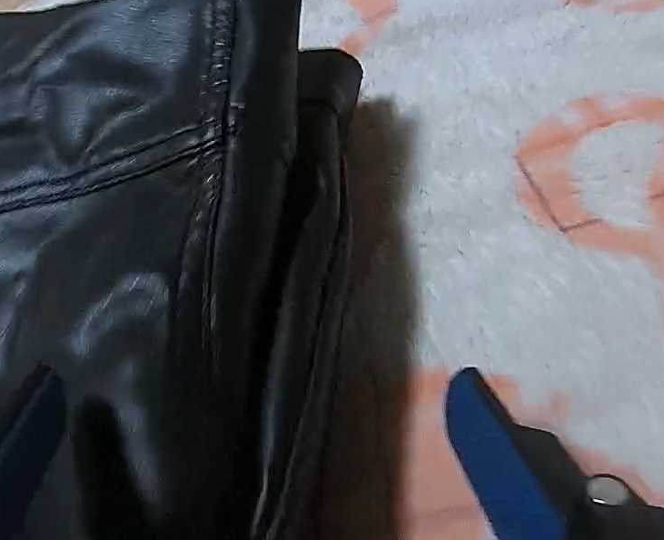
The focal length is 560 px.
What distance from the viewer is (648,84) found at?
0.613 ft

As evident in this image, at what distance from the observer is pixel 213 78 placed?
0.164 m

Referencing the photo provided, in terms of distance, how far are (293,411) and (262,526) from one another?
0.030m

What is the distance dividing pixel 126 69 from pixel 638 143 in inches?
7.34

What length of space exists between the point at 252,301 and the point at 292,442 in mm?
37

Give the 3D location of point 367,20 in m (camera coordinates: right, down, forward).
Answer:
(0.021, -0.129, 0.270)

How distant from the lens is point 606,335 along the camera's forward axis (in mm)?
152

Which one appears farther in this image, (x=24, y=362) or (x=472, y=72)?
(x=472, y=72)

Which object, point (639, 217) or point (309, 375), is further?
point (639, 217)

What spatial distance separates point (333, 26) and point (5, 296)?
21.4 centimetres

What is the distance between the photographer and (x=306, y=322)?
14.7 cm

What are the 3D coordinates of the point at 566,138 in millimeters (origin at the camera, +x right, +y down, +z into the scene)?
(89, -47, 192)

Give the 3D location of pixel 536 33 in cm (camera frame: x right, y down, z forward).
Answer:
(9.5, -10.3, 22.2)

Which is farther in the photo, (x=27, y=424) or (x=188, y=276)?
(x=188, y=276)

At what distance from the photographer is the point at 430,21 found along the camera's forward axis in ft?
0.824

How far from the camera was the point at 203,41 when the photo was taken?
170 millimetres

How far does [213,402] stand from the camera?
130 mm

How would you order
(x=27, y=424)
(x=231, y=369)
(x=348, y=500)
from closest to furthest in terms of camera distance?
(x=27, y=424) → (x=231, y=369) → (x=348, y=500)

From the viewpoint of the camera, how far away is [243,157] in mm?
153

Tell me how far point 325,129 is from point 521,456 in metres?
0.125

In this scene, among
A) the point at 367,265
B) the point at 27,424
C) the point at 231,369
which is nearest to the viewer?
the point at 27,424

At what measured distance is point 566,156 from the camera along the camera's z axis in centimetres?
18.8

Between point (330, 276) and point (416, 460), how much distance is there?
61 mm
